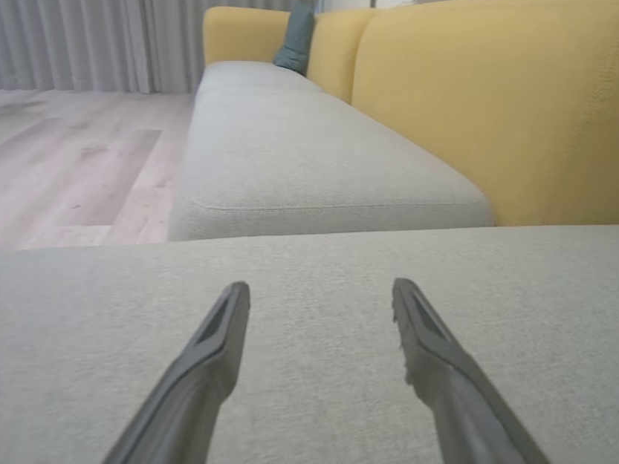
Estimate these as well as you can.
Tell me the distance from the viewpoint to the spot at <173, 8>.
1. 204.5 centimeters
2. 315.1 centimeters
2
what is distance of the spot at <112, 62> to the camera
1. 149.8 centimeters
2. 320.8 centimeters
2
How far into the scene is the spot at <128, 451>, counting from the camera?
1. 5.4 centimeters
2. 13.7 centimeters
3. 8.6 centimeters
1
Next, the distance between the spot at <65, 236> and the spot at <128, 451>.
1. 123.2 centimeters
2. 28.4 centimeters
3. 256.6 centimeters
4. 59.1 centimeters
1
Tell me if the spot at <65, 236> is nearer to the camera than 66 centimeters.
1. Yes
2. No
2
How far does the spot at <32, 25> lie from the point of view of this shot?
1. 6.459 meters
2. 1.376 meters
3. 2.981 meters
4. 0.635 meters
3
